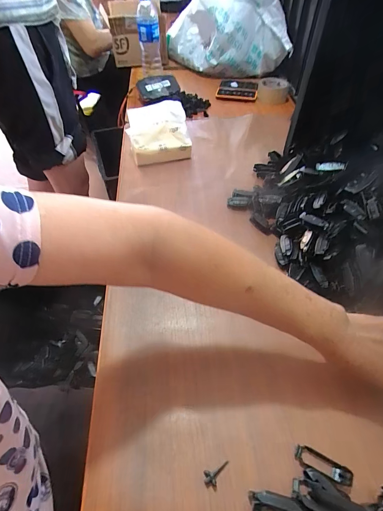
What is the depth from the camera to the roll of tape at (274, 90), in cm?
90.1
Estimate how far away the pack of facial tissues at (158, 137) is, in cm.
67.9
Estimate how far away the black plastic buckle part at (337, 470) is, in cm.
30.2
